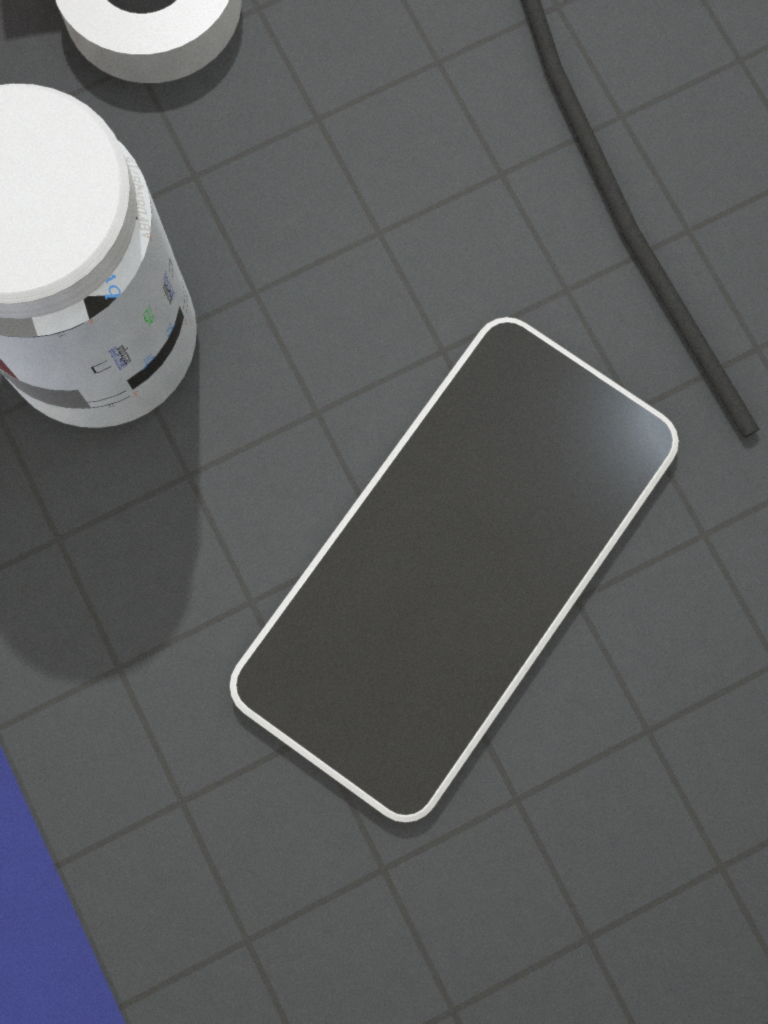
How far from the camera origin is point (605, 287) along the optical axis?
1.531ft

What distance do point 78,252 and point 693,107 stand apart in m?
0.232

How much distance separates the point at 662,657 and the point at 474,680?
60 mm

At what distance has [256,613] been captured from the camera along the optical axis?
0.446 meters

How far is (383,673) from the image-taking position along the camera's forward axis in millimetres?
434

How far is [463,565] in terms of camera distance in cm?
44.0

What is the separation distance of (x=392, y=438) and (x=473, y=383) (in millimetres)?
31

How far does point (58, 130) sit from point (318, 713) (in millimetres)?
183

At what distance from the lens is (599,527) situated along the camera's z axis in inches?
17.42

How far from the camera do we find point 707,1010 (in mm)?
422

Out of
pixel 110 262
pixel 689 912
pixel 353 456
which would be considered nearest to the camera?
pixel 110 262

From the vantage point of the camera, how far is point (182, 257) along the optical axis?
18.47 inches

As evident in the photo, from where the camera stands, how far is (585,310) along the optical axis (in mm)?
465

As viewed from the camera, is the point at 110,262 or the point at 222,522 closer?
the point at 110,262

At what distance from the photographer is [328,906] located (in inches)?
16.86

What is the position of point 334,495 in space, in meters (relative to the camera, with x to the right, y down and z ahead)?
(-0.016, -0.005, 0.453)

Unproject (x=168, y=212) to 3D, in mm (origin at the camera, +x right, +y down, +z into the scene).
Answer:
(-71, -98, 472)

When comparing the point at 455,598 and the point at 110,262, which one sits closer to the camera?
the point at 110,262

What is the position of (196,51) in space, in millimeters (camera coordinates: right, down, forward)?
(-61, -151, 471)

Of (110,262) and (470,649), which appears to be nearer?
(110,262)

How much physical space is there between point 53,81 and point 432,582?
0.212 meters

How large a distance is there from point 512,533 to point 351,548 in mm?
50

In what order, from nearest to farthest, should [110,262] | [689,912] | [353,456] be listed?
[110,262]
[689,912]
[353,456]
